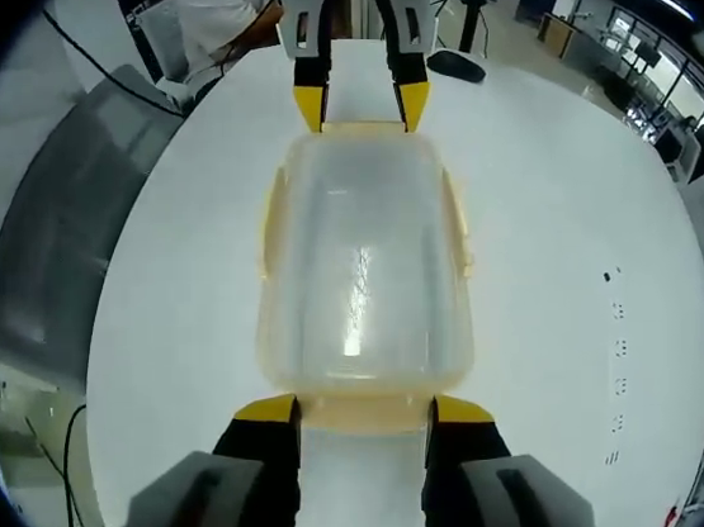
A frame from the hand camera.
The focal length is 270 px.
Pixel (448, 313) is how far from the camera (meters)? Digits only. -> 0.175
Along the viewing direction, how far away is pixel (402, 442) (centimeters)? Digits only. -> 16.3
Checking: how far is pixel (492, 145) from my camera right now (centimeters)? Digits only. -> 27.3
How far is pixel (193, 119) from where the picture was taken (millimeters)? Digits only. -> 325
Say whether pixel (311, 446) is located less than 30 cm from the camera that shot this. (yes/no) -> yes
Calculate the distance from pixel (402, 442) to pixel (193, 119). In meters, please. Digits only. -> 0.491
